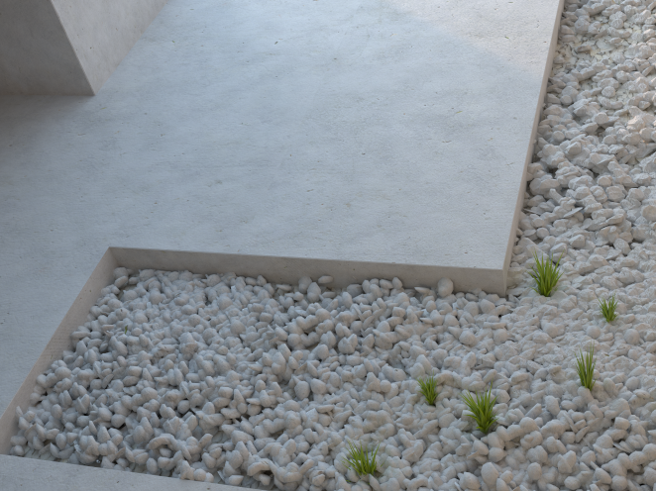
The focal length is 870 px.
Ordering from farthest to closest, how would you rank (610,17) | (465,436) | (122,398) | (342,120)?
1. (610,17)
2. (342,120)
3. (122,398)
4. (465,436)

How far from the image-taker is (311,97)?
121 inches

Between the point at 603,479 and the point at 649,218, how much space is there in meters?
0.87

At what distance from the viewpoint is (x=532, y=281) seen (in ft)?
7.72

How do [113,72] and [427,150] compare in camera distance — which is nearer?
[427,150]

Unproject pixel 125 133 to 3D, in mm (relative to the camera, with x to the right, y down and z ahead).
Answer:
(-702, -388, 3145)

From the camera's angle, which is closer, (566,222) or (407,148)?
(566,222)

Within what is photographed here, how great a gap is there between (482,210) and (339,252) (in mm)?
424

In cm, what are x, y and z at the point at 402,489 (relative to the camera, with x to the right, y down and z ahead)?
(17, 57, 199)

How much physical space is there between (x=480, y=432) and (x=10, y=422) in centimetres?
122

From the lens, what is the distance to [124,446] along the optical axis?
2223 mm

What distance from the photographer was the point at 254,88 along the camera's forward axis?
320cm

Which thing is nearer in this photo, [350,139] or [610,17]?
[350,139]

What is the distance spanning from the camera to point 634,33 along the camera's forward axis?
3.16 m

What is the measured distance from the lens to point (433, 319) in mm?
2295

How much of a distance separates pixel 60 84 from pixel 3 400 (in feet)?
4.82

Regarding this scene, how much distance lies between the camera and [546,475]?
1910mm

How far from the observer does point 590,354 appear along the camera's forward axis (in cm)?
196

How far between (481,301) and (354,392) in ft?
1.45

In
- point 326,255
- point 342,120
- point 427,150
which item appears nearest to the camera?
point 326,255

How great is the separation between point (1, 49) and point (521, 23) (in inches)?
74.6

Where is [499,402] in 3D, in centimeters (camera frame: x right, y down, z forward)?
(42, 38, 207)

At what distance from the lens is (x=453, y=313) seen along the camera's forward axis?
231 centimetres
